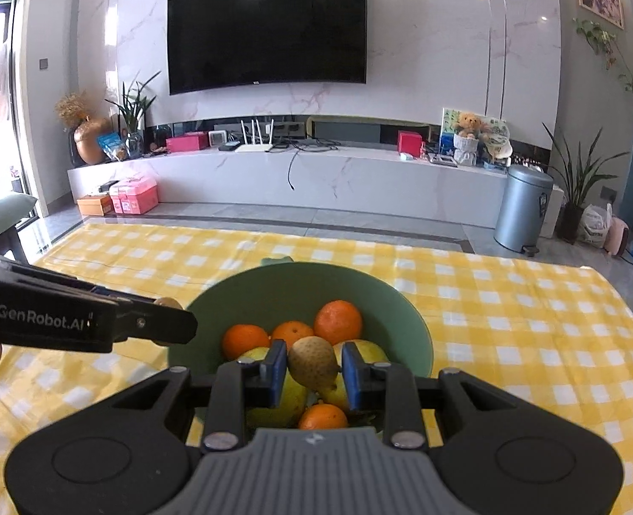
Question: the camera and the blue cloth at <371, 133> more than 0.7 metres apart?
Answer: Not in the image

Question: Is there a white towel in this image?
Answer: No

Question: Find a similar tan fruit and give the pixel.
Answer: <313, 362>

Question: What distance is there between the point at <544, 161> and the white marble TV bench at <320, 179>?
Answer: 1.405 metres

